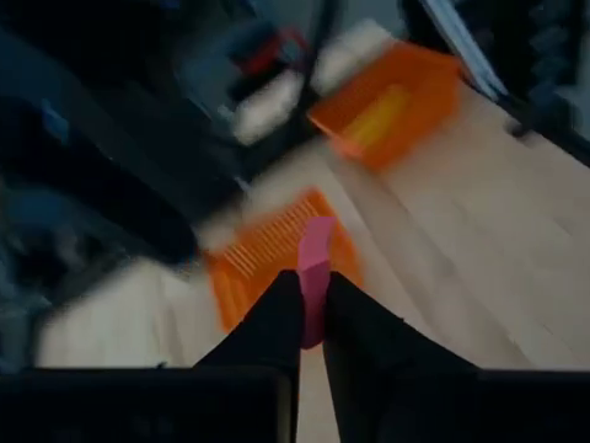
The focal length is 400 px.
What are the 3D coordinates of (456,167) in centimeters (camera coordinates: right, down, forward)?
(17.6, -5.8, 44.0)

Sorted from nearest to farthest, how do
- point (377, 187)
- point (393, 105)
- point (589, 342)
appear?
point (589, 342) < point (377, 187) < point (393, 105)

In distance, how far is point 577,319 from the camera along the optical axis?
0.310 meters

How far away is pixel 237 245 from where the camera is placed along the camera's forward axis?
1.493ft

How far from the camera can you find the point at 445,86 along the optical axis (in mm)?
441

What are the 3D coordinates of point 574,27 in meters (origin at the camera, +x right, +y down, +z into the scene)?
(0.383, -0.265, 0.557)

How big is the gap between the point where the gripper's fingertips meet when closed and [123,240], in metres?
0.067

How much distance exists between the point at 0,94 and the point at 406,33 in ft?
1.654

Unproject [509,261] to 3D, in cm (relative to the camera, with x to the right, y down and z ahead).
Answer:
(19.0, 3.6, 35.8)

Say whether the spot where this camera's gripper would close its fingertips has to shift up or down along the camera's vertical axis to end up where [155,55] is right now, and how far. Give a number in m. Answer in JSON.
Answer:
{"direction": "up", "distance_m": 0.078}

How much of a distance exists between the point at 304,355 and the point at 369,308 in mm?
337

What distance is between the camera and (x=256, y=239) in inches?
17.89

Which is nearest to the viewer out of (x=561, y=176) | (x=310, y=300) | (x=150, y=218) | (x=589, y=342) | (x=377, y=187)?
(x=310, y=300)

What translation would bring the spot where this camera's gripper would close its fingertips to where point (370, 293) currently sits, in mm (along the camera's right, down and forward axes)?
(70, 52, 293)

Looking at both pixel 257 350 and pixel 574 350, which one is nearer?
pixel 257 350

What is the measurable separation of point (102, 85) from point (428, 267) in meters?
0.338

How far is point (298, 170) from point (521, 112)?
0.897 ft

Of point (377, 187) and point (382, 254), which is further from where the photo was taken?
point (377, 187)

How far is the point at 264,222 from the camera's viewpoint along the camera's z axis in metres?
0.444

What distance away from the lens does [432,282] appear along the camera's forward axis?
1.245 feet

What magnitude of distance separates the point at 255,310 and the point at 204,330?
42.2 cm

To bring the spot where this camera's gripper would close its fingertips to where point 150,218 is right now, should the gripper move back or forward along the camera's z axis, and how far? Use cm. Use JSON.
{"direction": "forward", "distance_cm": 2.7}

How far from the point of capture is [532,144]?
41.1 centimetres

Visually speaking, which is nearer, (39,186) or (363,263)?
(39,186)

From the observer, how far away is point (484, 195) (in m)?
0.406

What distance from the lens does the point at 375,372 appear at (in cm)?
6.3

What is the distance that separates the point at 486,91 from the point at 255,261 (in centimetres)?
33.6
